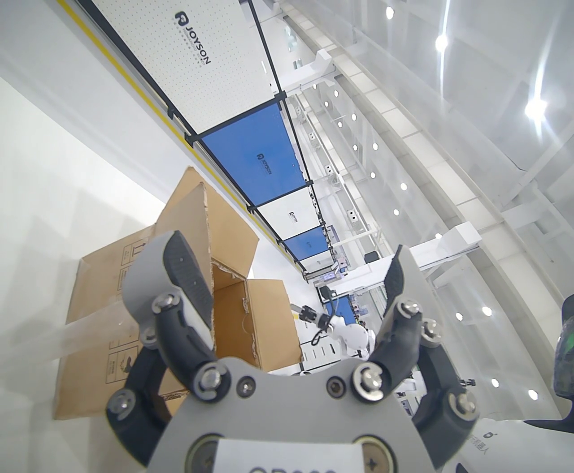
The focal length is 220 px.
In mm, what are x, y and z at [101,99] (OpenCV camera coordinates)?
(-1288, -918, 1338)

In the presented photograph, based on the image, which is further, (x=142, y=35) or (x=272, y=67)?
(x=272, y=67)

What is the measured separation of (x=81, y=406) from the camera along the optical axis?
22.5 centimetres

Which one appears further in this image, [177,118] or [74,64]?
[177,118]

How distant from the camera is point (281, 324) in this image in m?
0.560

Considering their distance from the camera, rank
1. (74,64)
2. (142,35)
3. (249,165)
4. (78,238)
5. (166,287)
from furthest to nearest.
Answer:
(249,165) → (142,35) → (74,64) → (78,238) → (166,287)

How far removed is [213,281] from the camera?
537 mm

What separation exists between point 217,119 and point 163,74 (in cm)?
59.9

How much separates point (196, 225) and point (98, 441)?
347 mm

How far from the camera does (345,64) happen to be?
6802 millimetres

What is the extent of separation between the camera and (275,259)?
13.467ft

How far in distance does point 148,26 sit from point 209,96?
66.3cm

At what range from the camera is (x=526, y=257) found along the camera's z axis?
5.061 metres

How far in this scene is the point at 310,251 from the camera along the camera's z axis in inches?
217.83

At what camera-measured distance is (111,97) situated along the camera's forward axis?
56.61 inches

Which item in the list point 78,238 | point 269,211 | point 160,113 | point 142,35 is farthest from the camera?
point 269,211

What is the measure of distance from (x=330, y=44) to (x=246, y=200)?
23.174ft

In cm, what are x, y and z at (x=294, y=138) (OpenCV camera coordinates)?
(1.6, -125.7, 272.8)

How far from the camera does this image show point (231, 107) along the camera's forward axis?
7.197 feet

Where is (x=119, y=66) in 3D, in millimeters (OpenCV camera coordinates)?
(-1397, -1367, 1593)

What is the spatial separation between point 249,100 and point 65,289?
239.8 centimetres

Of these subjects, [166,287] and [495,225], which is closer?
[166,287]

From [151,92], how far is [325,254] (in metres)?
4.910
